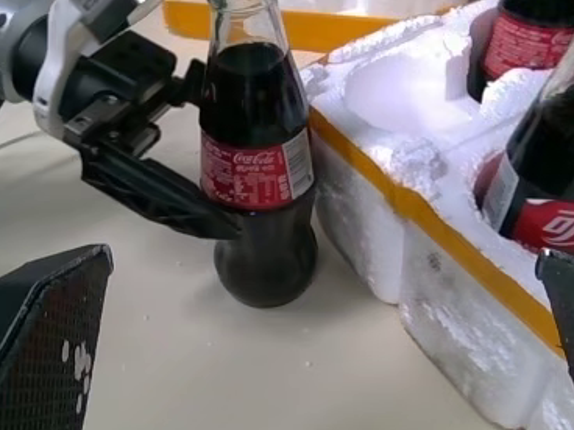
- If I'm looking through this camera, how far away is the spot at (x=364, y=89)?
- 12.8 inches
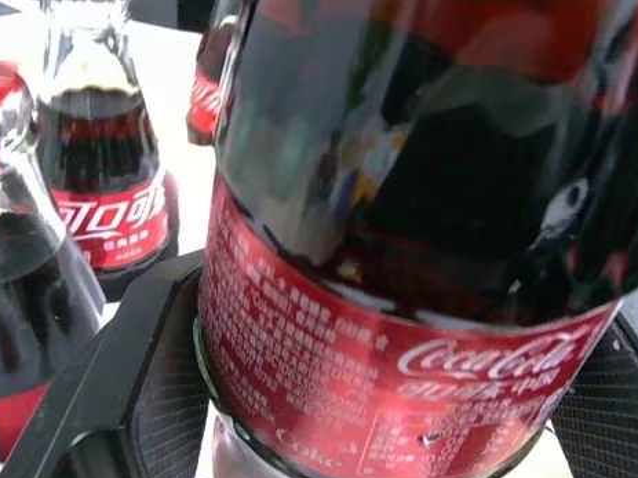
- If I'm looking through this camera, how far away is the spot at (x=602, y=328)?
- 2.4 inches
